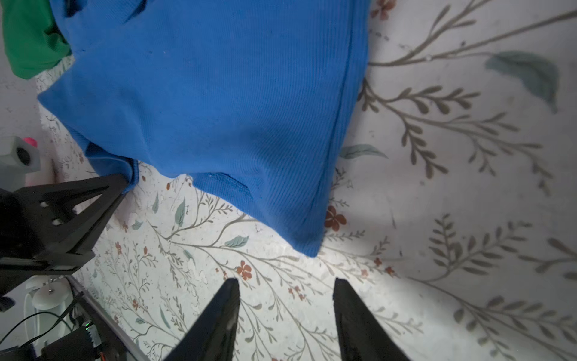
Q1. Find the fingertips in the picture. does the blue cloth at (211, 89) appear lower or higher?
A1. higher

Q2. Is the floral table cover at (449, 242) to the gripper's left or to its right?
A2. right

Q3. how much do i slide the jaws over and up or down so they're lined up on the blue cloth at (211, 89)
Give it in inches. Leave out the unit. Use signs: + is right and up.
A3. -1.9, 3.0

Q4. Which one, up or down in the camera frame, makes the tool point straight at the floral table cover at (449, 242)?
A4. up

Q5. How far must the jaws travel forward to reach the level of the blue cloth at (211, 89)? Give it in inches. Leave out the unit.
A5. 3.1

